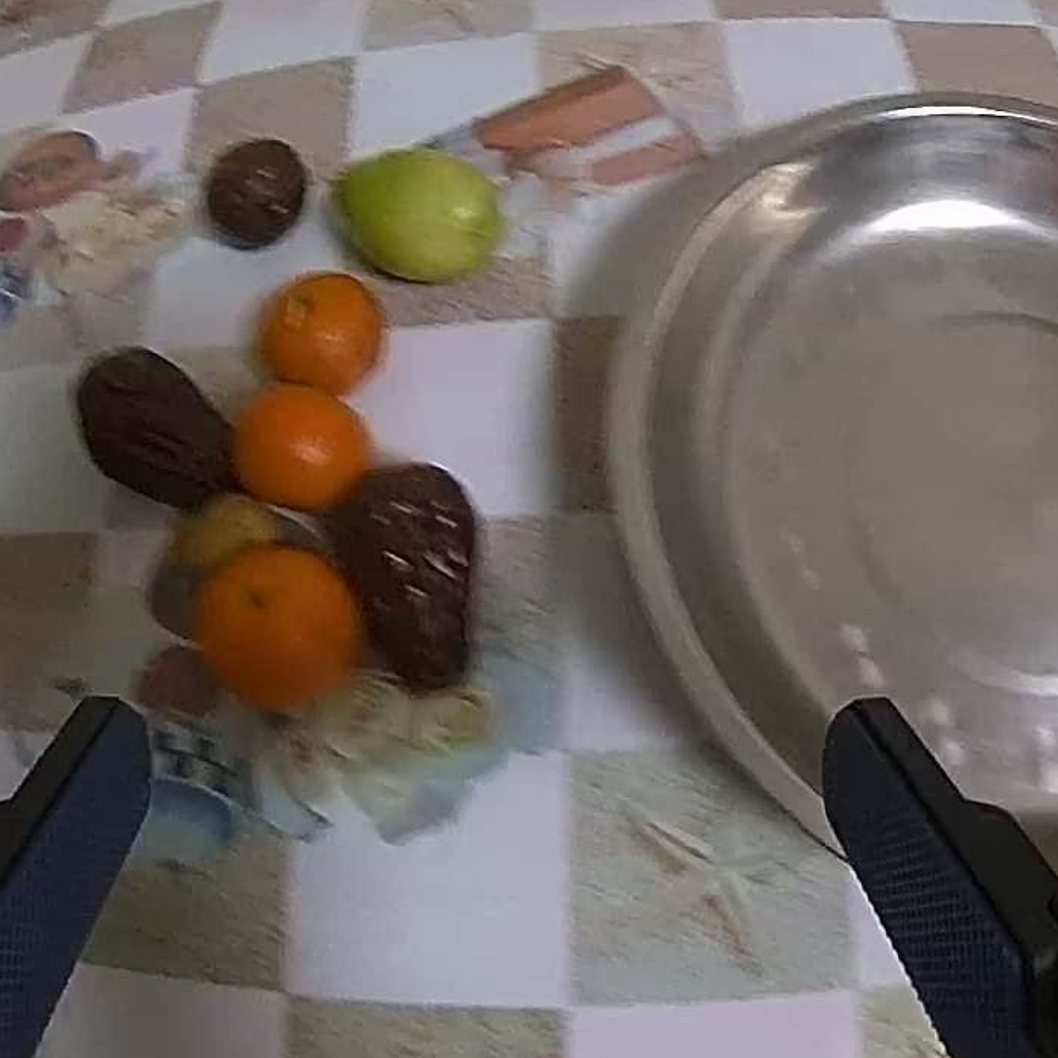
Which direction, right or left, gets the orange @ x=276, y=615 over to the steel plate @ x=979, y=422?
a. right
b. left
a
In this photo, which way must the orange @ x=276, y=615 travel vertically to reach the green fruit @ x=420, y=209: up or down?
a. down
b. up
b
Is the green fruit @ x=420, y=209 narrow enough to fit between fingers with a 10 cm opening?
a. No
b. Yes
b
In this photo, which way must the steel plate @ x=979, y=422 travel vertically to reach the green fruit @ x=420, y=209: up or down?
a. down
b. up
b
